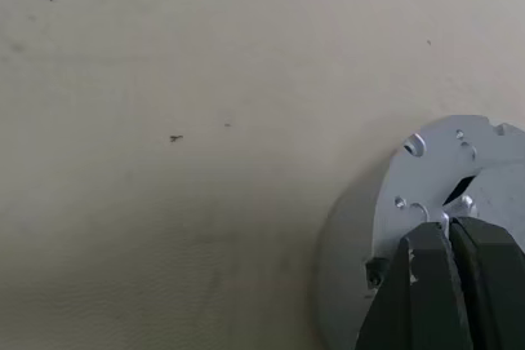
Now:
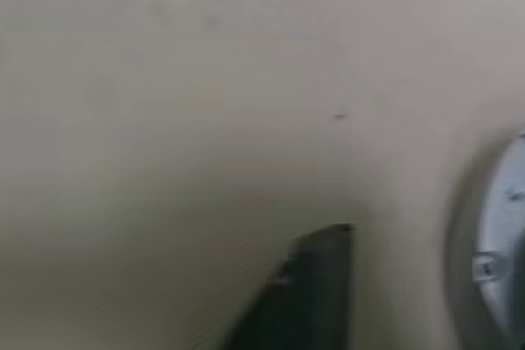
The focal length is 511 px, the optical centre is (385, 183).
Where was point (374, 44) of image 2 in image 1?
[229, 44]
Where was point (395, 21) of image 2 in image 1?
[254, 18]
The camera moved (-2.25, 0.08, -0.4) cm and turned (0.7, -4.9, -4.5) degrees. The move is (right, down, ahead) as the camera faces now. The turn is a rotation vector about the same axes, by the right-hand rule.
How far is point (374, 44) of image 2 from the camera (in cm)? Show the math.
Match in image 1: (229, 44)
Lens distortion: small
Without the rotation = (229, 44) rotated by (-0.7, 4.9, 4.5) degrees = (287, 44)
Parallax in x = 287 - 374 = -87 px
Pixels from centre = 287 - 385 = -98 px
Depth = (focal length × move right - pixels from centre × move ahead) / parallax = (511 × (-2.25) - (-98) × (-0.4)) / (-87) = (-1149.75 - 39.2) / (-87) = -1188.95 / (-87) = 13.7 cm
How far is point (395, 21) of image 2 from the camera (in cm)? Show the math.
Match in image 1: (254, 18)
Lens distortion: small
Without the rotation = (254, 18) rotated by (-0.7, 4.9, 4.5) degrees = (313, 20)
Parallax in x = 313 - 395 = -82 px
Pixels from centre = 313 - 385 = -72 px
Depth = (focal length × move right - pixels from centre × move ahead) / parallax = (511 × (-2.25) - (-72) × (-0.4)) / (-82) = (-1149.75 - 28.8) / (-82) = -1178.55 / (-82) = 14.4 cm
